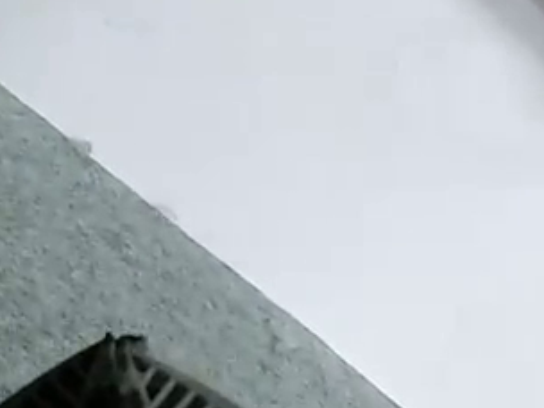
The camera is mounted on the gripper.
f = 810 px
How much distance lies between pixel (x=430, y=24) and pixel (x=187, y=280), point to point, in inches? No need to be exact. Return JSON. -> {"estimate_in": 7}
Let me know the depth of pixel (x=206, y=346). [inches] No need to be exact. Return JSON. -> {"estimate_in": 16}
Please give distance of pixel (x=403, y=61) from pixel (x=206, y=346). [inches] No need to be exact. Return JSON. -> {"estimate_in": 7}
